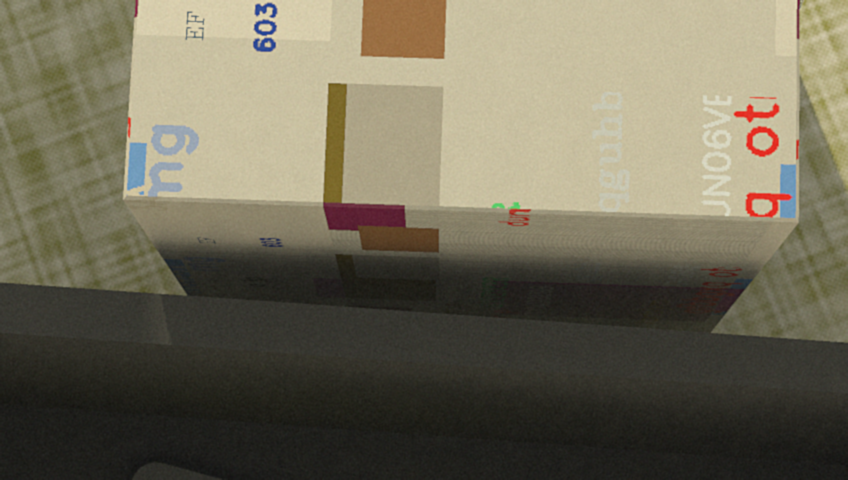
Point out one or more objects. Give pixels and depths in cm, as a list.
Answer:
- box (468, 153): 50.4 cm

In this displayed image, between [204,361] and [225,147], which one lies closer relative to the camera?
[225,147]

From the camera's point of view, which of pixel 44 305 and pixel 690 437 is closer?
pixel 44 305

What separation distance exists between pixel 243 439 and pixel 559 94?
0.773 ft

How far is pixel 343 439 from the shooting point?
2.308ft

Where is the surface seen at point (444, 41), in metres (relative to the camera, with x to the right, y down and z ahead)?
(0.005, -0.045, 0.509)

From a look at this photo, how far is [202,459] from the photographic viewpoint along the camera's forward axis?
702 mm

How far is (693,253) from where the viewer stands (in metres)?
0.542

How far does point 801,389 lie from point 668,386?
3.3cm

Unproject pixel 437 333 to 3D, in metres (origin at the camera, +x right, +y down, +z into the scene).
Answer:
(0.003, 0.022, 0.541)

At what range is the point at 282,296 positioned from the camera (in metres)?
0.627

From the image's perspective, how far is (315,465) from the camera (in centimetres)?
70.2

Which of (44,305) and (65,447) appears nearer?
(44,305)

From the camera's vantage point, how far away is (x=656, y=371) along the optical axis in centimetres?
53.9

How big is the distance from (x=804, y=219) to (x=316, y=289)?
0.606 ft

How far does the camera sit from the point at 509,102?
1.661 ft

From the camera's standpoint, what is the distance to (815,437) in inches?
24.90

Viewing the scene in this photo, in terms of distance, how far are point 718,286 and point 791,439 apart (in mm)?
77
